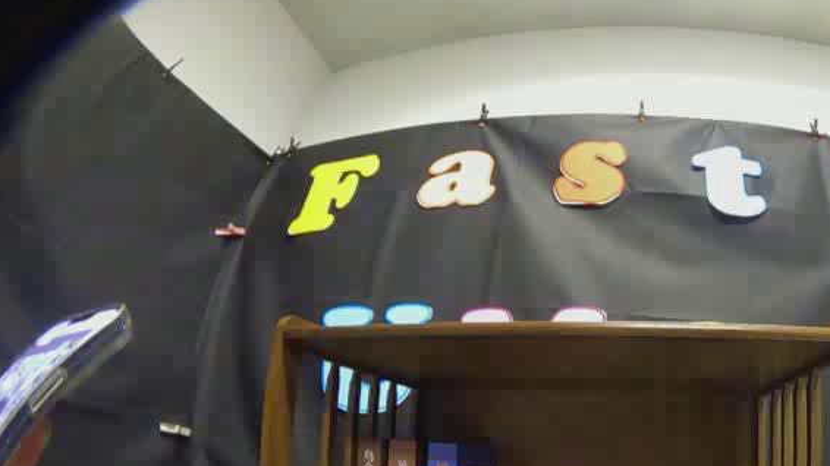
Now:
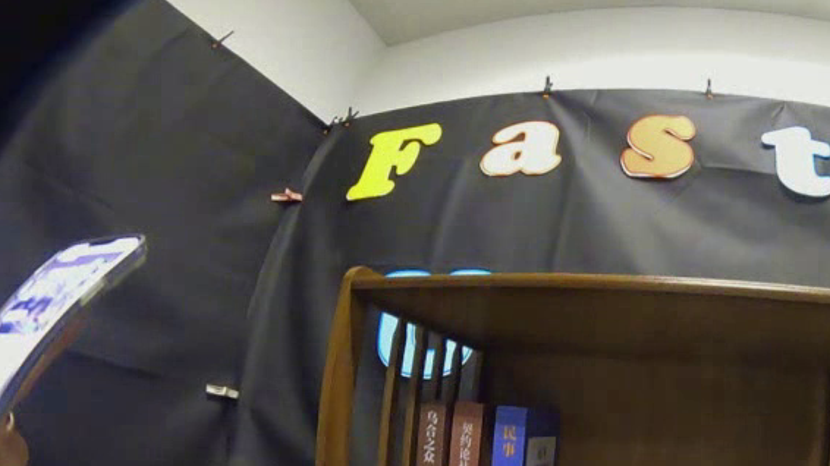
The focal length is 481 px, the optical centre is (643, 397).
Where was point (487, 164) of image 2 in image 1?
[423, 196]
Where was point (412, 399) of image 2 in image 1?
[349, 437]
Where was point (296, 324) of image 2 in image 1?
[244, 359]
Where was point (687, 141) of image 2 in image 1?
[618, 166]
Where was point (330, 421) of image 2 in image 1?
[272, 460]
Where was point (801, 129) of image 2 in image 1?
[732, 149]
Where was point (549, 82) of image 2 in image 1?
[485, 110]
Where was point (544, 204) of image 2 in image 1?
[479, 235]
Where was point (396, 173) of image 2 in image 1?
[336, 207]
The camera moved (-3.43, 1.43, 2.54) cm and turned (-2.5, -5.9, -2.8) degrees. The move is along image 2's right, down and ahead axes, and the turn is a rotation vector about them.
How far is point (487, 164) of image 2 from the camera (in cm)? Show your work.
In image 1: (423, 196)
Lens distortion: too large to triangulate
Depth by eye ~ 116.1 cm
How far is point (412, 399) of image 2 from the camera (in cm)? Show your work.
In image 1: (349, 437)
Lens distortion: too large to triangulate
Depth by eye ~ 52.0 cm
